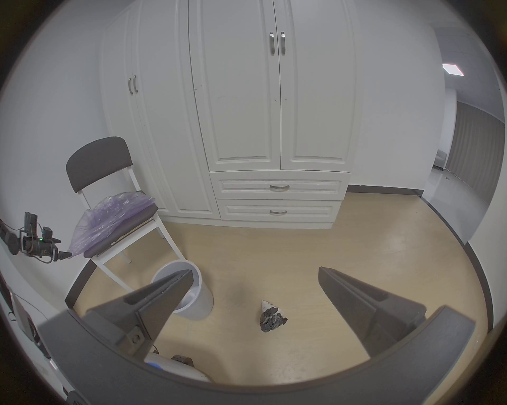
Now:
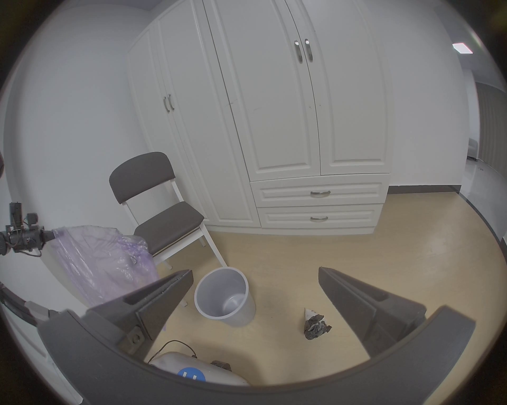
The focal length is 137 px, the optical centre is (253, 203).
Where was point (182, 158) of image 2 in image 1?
[142, 144]
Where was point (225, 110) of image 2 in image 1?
[188, 96]
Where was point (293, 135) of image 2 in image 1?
[255, 127]
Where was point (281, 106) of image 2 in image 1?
[246, 96]
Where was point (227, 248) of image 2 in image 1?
[186, 240]
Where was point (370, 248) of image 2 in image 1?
[327, 242]
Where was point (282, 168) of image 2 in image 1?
[242, 160]
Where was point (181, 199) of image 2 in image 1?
[138, 188]
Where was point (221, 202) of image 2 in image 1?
[180, 192]
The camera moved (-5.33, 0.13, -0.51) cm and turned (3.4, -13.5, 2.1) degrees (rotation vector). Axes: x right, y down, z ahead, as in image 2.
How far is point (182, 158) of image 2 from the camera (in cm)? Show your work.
Match in image 1: (142, 144)
Lens distortion: too large to triangulate
Depth by eye ≈ 85.8 cm
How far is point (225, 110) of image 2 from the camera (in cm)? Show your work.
Match in image 1: (188, 96)
Lens distortion: too large to triangulate
Depth by eye ≈ 61.8 cm
